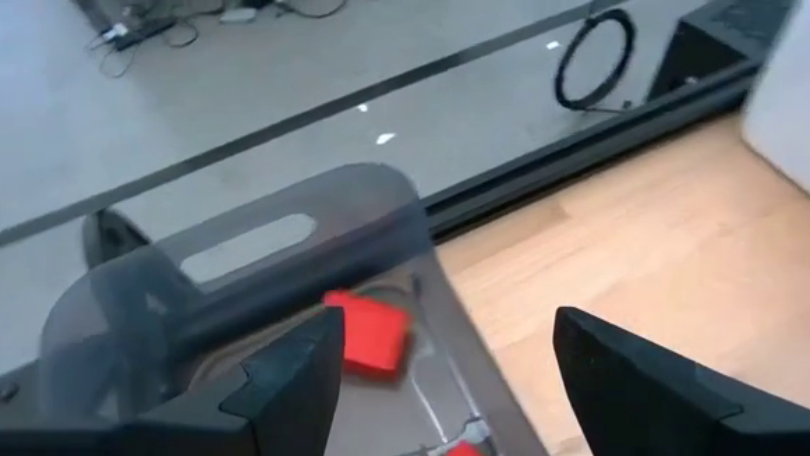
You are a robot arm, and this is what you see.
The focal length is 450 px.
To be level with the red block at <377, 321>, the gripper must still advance 87 millimetres.
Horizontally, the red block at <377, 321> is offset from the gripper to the left.
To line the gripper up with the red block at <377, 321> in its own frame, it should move 24 millimetres left and 43 millimetres down.
